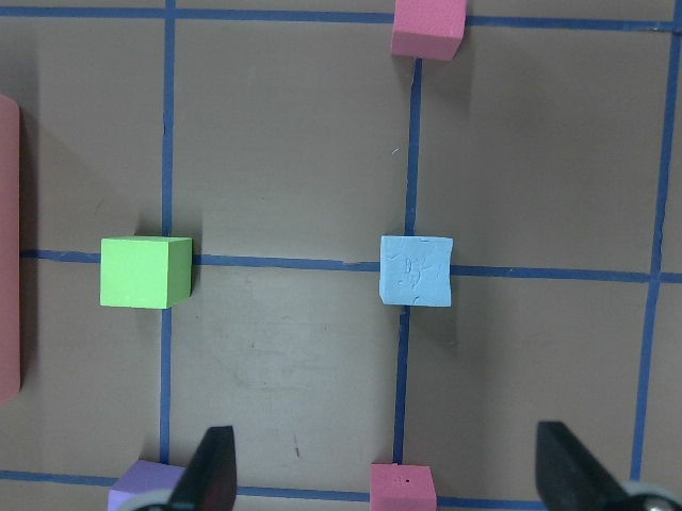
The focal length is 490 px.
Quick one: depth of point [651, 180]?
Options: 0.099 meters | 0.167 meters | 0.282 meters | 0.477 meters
0.477 meters
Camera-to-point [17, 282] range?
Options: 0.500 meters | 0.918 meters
0.500 meters
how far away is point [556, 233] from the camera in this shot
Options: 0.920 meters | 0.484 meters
0.484 meters
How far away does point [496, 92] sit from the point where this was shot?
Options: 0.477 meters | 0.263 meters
0.477 meters
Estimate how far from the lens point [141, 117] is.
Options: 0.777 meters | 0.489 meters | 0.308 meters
0.489 meters
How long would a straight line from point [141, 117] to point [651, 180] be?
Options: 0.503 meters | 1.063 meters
0.503 meters
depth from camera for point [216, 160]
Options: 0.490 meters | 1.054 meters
0.490 meters
